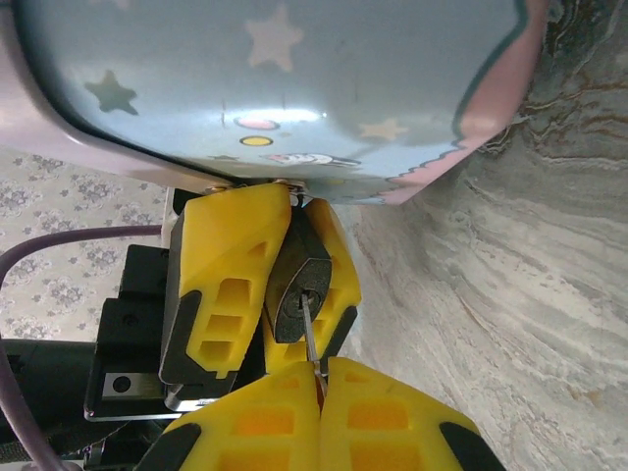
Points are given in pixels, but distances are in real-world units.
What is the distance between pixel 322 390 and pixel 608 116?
100 millimetres

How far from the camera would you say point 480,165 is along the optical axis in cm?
15.6

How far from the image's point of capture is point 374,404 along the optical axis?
0.07 m

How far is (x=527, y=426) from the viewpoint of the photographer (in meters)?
0.14

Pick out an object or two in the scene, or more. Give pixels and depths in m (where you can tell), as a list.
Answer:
- key (307, 333)
- padlock (297, 285): 0.094 m

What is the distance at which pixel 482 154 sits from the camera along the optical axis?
15.4cm

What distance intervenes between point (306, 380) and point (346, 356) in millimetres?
385

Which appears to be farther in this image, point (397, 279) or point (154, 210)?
point (154, 210)

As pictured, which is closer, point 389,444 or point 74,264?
point 389,444

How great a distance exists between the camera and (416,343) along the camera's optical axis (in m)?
0.24

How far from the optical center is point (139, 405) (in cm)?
12.9

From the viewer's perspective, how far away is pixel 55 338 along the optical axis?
63.0 cm

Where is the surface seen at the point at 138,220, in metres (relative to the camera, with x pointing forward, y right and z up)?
(0.640, -0.297, 0.025)

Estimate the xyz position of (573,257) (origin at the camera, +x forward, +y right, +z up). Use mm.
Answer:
(115, 78, -7)

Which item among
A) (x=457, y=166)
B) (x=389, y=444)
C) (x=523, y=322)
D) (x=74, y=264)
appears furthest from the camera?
(x=74, y=264)

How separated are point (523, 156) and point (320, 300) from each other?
88 mm

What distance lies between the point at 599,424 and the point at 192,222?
13.1 cm

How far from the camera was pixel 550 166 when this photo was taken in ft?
0.39
